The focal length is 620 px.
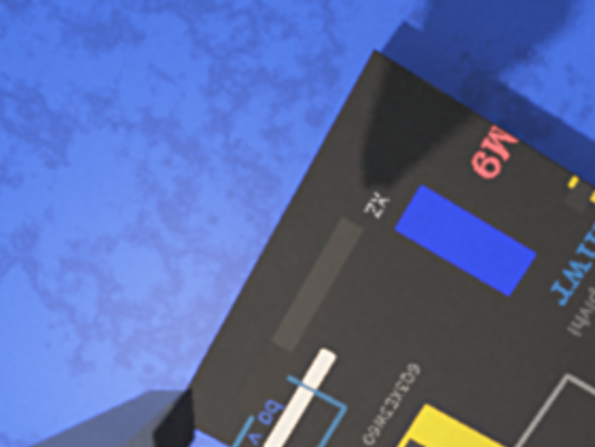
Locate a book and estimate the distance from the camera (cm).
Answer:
(505, 363), 20.8 cm

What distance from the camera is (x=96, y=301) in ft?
0.83

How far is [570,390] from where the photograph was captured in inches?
8.12

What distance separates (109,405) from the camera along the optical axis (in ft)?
0.85

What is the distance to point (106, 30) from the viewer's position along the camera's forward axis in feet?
0.78

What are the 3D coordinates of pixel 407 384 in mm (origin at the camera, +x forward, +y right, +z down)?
(214, 40, 58)

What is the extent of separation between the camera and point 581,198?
0.20 metres

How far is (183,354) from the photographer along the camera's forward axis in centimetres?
25.1

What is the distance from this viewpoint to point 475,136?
0.655 feet

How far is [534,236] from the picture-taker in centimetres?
20.1
